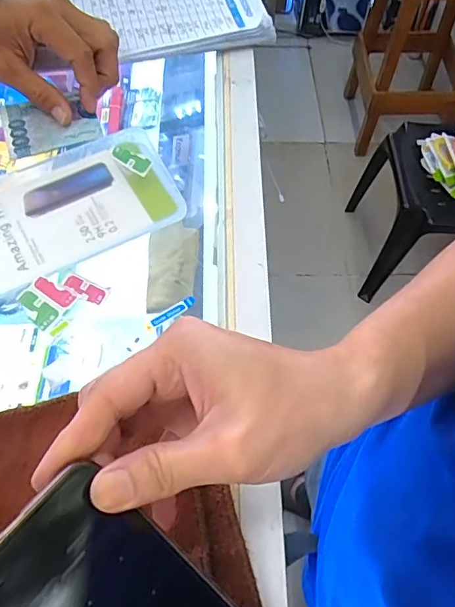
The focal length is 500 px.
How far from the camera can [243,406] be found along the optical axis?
21.7cm

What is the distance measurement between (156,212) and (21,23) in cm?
19.2

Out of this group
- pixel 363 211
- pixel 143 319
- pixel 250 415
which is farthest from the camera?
pixel 363 211

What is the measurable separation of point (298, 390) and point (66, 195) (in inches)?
10.78

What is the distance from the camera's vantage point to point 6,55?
0.42 m

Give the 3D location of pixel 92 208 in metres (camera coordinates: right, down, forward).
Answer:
(-0.108, -0.076, 0.402)

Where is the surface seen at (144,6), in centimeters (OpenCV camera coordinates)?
(-8.7, -31.3, 51.6)

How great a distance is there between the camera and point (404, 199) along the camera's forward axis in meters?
1.35

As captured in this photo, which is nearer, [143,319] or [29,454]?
[29,454]

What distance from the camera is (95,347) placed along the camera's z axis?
1.911ft

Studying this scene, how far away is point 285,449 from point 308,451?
12 millimetres

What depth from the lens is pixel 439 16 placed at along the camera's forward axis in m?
1.76

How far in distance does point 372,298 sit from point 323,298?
6.34 inches

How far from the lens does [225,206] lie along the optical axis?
1.341 ft

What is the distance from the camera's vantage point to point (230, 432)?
213 mm

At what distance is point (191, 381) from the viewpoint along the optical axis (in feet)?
0.74

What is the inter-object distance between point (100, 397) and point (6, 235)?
217 millimetres

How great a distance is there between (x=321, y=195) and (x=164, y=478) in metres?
1.75

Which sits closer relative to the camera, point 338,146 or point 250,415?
point 250,415

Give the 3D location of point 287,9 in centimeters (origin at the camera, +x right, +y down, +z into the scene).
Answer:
(29.4, -144.8, 238.7)

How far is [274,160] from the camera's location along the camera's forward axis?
74.44 inches

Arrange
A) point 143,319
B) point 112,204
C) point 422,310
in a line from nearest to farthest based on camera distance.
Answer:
point 422,310, point 112,204, point 143,319
